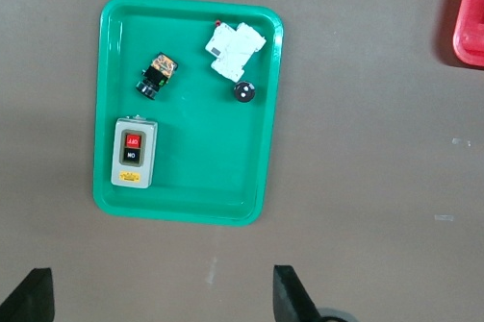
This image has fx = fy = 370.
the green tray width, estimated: 26.0cm.
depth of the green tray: 58.5cm.
